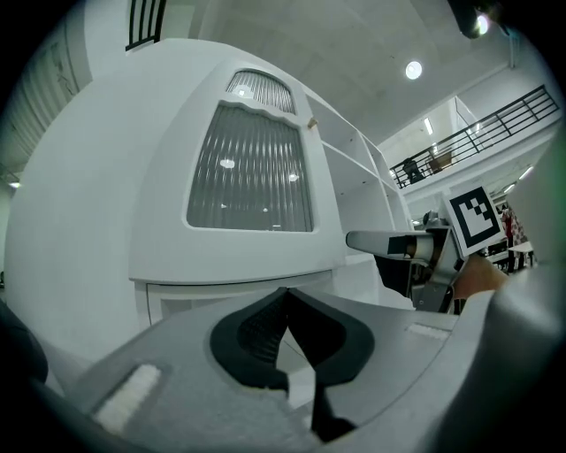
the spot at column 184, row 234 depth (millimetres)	123
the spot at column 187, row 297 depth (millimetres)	116
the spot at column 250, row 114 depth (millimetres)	219
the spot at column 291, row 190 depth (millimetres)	216
